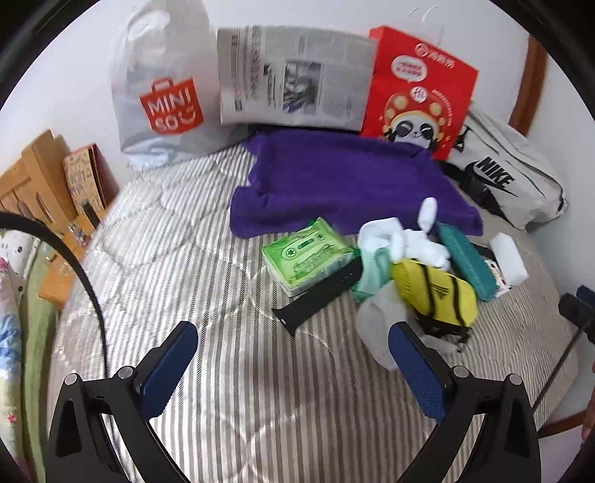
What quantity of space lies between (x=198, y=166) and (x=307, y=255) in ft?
0.89

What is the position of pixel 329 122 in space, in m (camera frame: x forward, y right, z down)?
(0.364, 0.065, -0.248)

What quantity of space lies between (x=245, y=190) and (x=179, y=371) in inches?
7.55

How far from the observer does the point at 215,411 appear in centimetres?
14.7

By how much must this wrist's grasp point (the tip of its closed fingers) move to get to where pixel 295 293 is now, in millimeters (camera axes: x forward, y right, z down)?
(81, 1, -1)

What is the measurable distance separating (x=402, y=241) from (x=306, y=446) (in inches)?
8.20

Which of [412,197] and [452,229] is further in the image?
[412,197]

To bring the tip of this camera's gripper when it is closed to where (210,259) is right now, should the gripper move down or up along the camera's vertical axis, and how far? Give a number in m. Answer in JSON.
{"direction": "up", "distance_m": 0.033}

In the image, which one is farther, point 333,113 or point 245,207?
point 333,113

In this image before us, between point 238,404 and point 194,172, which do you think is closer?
point 238,404

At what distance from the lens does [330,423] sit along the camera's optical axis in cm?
14.9

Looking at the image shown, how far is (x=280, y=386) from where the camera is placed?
0.17 meters

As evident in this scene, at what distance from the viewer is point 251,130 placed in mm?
385

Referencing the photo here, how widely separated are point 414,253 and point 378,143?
26.3 centimetres

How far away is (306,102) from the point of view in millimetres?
334

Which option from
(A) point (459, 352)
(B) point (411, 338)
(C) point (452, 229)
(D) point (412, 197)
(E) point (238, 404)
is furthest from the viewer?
(D) point (412, 197)

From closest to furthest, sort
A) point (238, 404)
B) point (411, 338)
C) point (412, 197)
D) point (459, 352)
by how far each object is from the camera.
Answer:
1. point (411, 338)
2. point (238, 404)
3. point (459, 352)
4. point (412, 197)

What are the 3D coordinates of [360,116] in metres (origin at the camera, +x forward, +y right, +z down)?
(0.358, 0.126, -0.266)

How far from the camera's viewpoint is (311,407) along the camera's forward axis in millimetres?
157

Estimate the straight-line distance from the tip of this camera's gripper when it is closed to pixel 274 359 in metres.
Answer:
0.07

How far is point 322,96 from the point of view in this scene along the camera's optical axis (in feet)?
1.07

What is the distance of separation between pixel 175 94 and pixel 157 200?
6.40 inches

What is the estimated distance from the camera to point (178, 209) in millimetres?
282

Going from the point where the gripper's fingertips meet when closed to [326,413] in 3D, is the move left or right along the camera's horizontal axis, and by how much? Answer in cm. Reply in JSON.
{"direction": "right", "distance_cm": 2.7}

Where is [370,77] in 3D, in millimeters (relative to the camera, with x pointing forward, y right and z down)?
(294, 137, -321)

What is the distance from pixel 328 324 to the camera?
8.06 inches

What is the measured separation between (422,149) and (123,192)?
0.57 metres
